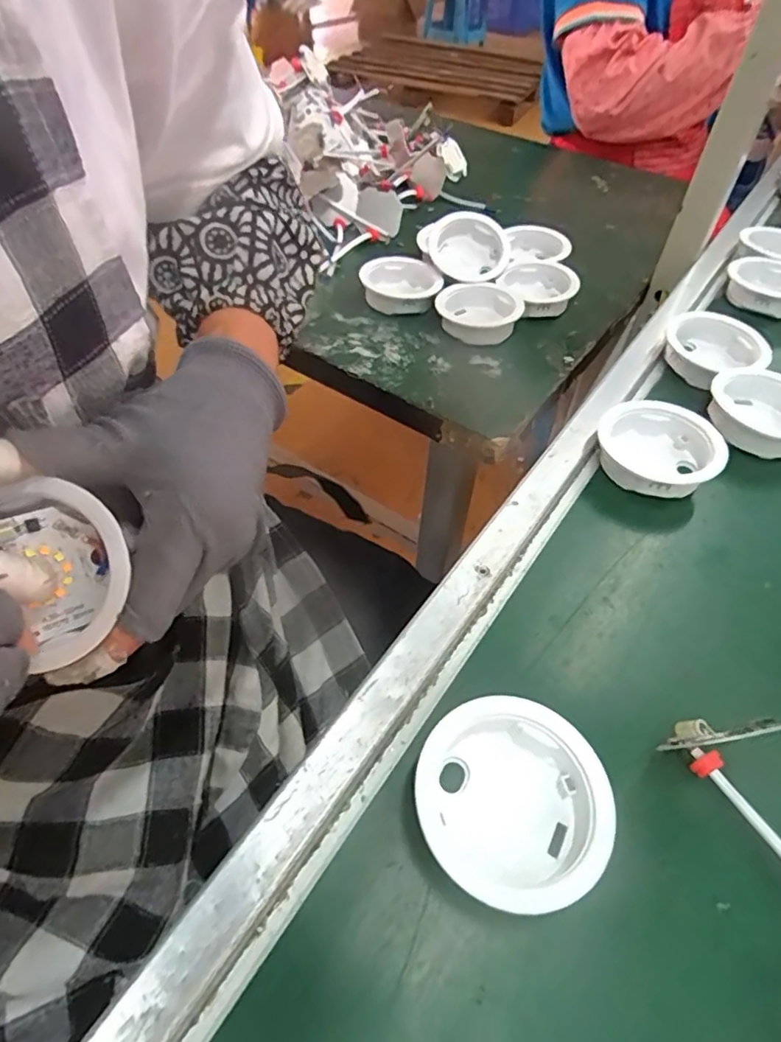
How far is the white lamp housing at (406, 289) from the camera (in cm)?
52.3
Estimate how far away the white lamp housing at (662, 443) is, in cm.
36.2
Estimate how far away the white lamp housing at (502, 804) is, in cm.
22.2
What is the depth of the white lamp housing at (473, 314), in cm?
50.5
